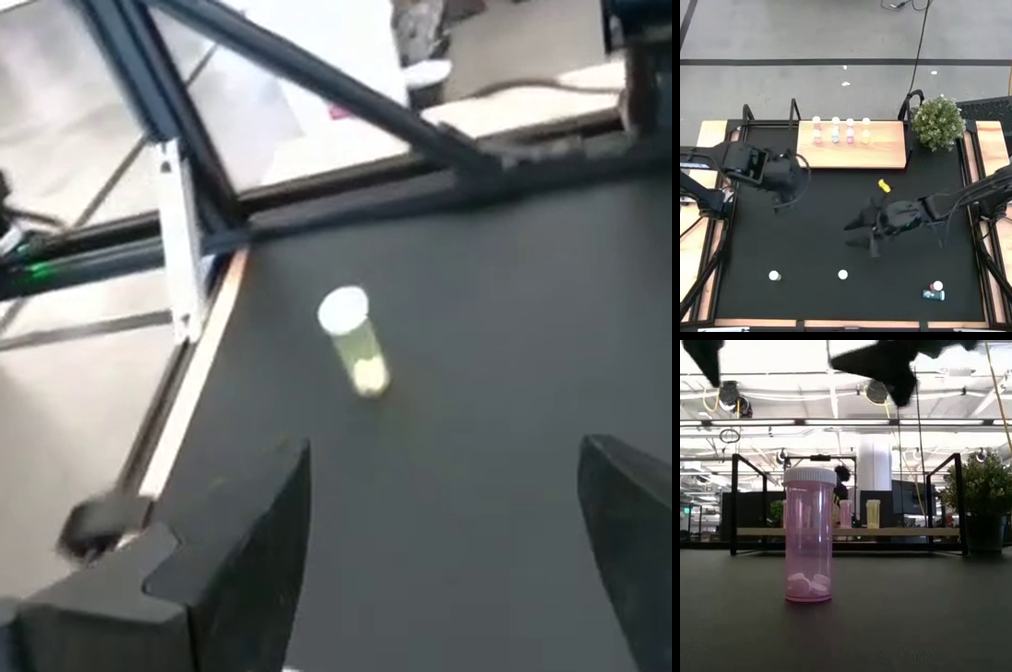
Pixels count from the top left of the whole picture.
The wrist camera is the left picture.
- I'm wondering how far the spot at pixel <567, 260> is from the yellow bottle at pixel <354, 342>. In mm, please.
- 158 millimeters
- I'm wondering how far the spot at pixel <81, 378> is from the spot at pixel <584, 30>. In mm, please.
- 2306 millimeters
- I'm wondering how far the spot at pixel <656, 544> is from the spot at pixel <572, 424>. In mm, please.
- 274 millimeters
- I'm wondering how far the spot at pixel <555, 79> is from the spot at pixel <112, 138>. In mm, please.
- 2967 millimeters
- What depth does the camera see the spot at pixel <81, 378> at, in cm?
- 210.3 centimeters
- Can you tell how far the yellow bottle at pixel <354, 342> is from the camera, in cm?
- 37.8 centimeters
